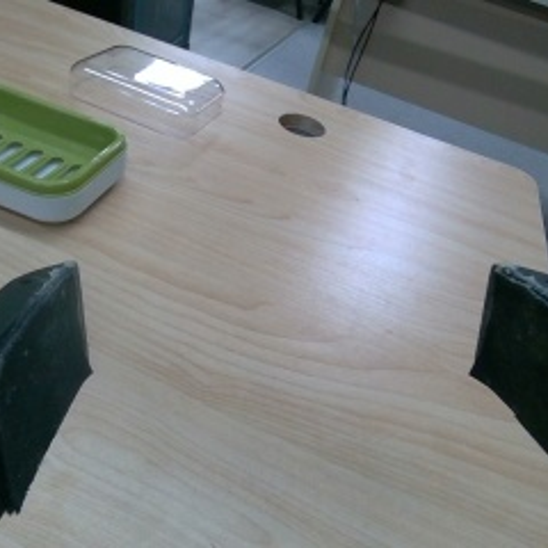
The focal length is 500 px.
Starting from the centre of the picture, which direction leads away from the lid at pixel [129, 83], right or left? right
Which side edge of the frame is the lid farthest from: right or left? right
